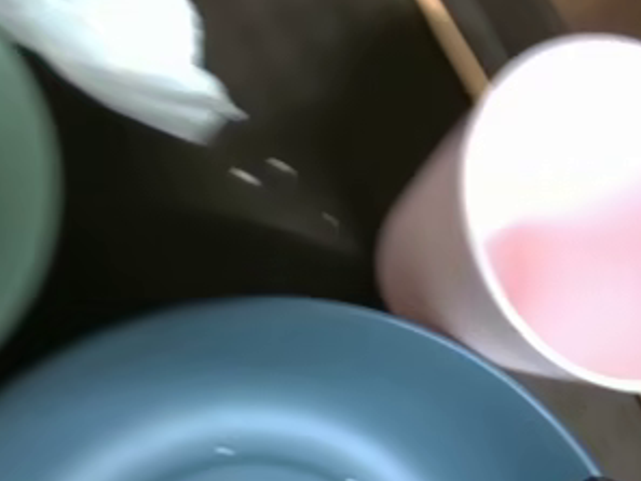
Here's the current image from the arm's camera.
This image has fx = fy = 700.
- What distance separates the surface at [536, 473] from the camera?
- Roughly 7.4 inches from the viewpoint.
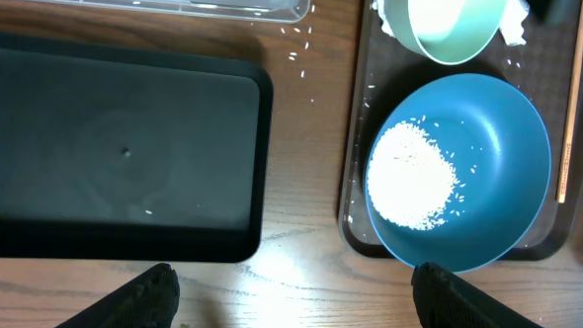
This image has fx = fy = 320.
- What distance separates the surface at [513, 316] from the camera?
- Roughly 2.4 inches from the viewpoint.
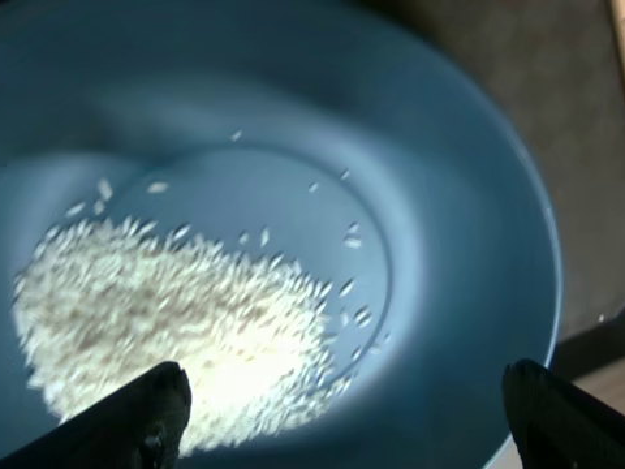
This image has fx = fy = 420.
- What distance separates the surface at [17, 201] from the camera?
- Roughly 5.3 inches from the viewpoint.
